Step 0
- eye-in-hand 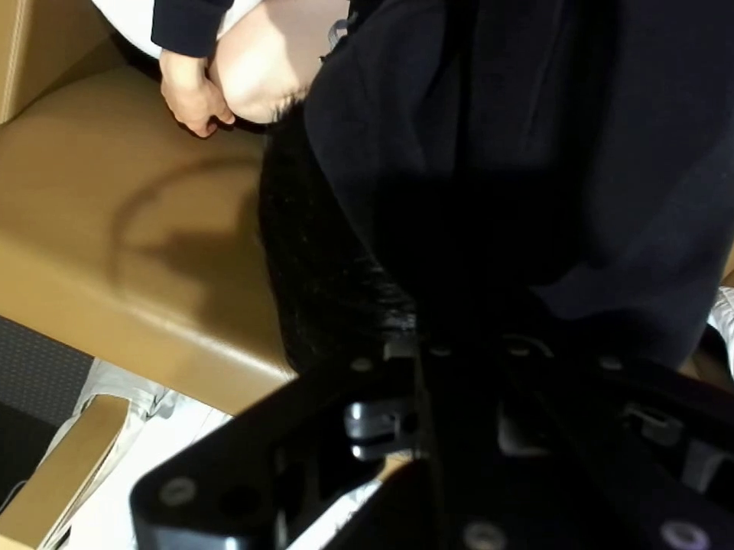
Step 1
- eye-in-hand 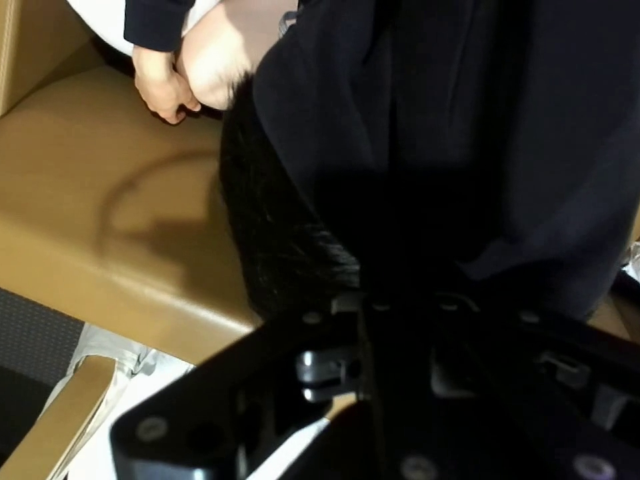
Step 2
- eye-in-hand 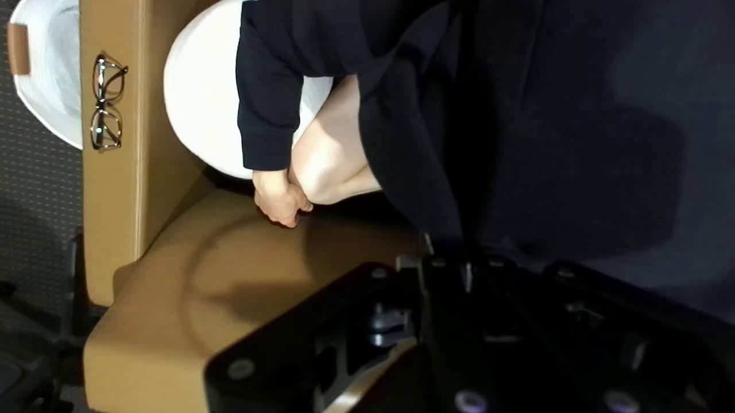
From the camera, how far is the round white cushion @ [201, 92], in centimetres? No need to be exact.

63 cm

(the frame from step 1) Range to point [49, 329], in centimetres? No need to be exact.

178 cm

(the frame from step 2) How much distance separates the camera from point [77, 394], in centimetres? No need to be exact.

157 cm

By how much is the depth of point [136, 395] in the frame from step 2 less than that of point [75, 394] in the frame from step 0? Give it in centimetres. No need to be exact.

124 cm

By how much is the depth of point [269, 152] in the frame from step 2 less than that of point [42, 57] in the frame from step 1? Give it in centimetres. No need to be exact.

16 cm

